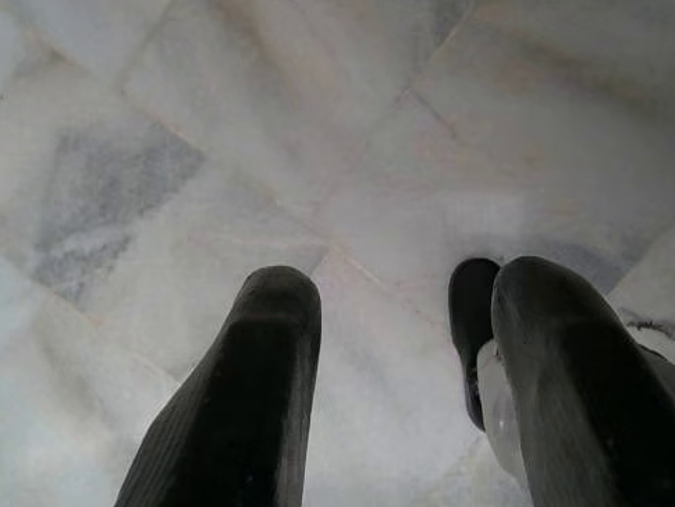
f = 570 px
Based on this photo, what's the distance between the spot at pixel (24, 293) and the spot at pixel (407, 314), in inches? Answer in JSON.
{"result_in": 18.5}
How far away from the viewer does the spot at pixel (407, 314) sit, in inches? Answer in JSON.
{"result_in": 25.2}
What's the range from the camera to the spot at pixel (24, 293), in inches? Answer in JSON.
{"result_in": 28.0}
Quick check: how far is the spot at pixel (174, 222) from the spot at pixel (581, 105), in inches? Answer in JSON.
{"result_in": 19.1}
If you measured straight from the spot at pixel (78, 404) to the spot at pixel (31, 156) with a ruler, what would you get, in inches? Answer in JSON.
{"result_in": 12.1}
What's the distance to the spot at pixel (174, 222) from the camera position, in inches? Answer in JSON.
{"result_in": 26.6}
